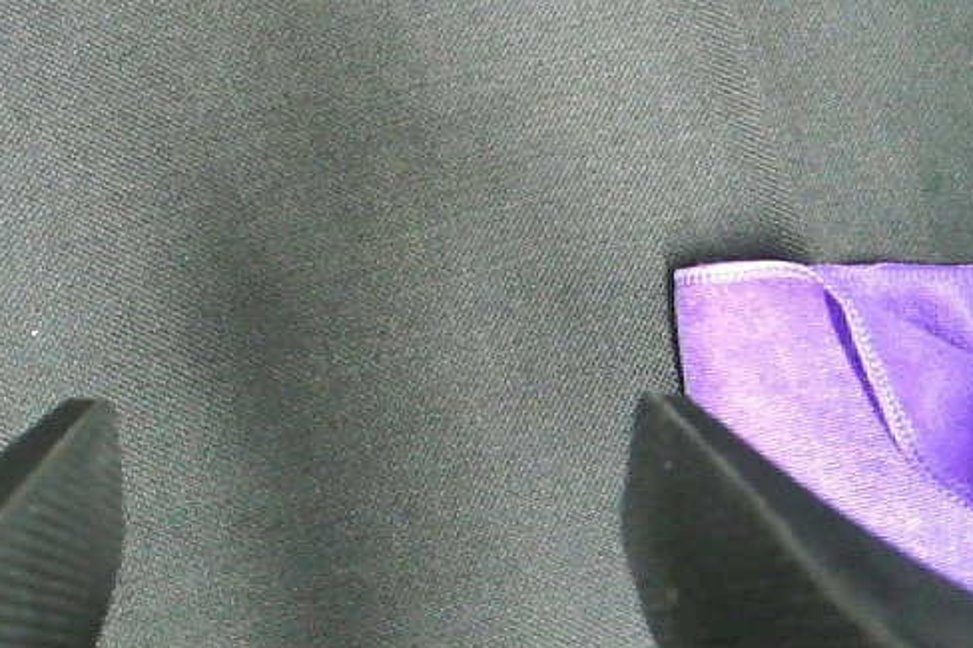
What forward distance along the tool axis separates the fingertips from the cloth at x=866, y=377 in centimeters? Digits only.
15.8
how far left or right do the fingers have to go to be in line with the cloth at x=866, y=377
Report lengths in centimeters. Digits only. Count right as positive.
+15.1
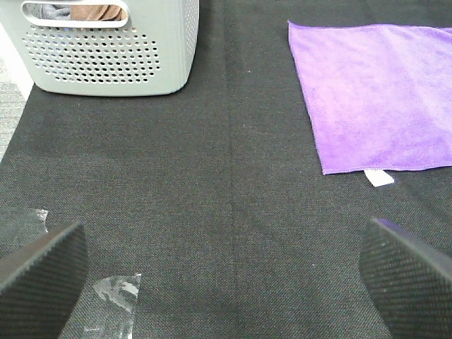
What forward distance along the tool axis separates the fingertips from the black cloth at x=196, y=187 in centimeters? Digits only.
25.2
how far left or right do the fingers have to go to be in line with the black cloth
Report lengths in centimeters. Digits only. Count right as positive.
-2.8
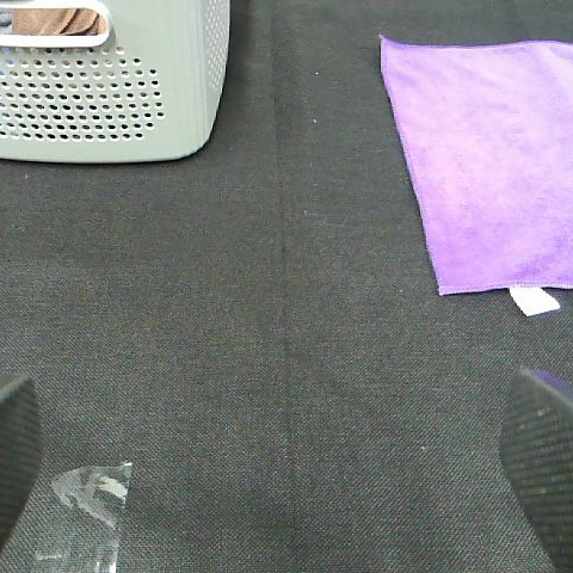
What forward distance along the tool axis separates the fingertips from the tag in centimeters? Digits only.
26.5
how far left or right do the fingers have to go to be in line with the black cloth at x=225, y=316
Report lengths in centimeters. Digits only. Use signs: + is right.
-2.8
